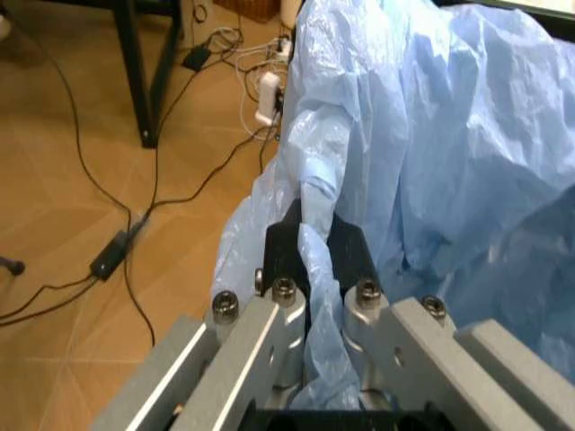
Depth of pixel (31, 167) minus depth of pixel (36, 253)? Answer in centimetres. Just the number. 15.7
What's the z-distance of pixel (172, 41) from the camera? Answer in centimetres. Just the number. 147.5
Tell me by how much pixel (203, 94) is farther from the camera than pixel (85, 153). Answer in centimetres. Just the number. 28.3
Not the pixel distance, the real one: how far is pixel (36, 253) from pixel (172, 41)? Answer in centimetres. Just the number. 97.2
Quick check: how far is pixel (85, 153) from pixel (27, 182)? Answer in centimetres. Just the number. 19.6
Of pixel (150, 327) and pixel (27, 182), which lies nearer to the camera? pixel (150, 327)
